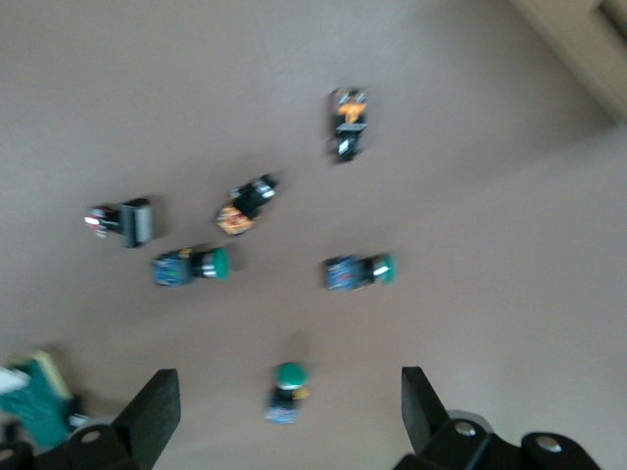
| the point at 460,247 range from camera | 487 millimeters |
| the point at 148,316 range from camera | 470 millimeters |
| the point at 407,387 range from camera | 139 millimeters |
